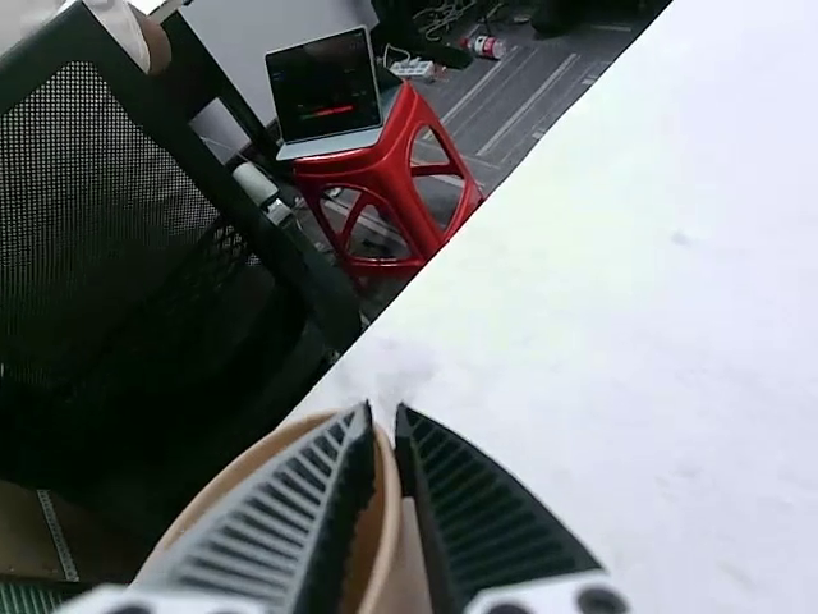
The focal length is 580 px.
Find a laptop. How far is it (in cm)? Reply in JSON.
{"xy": [330, 111], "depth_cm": 119.6}
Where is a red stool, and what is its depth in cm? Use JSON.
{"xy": [378, 172], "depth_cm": 116.9}
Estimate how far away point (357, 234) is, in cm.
162.2
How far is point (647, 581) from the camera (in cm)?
29.4
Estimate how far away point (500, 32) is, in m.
2.023
